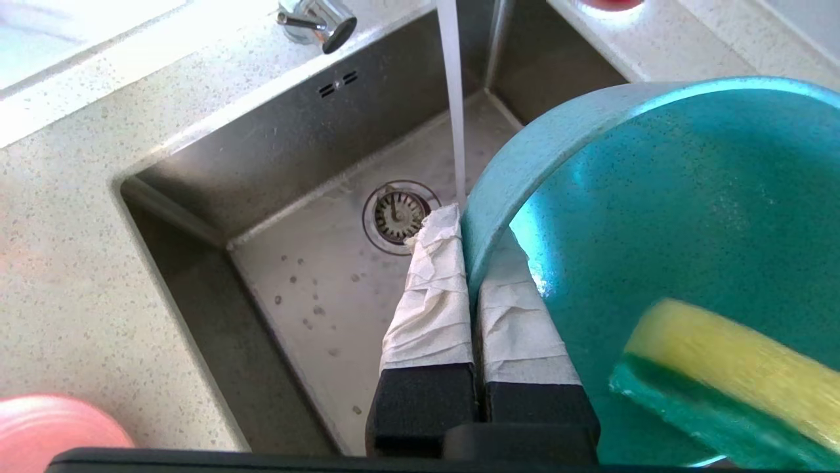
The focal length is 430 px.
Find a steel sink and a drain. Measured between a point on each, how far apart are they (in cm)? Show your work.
Steel sink: pixel (328, 289), depth ≈ 58.2 cm
Drain: pixel (398, 215), depth ≈ 61.6 cm
Difference across the image ≈ 13.9 cm
Depth difference = 61.6 - 58.2 = 3.4 cm
Distance = sqrt(difference across the image^2 + depth difference^2) = sqrt(13.9^2 + 3.4^2) = 14.3 cm
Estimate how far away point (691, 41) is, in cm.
49.3
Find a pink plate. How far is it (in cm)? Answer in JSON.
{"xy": [55, 424], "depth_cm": 32.2}
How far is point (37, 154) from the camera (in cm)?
40.6
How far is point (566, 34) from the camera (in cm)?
49.7
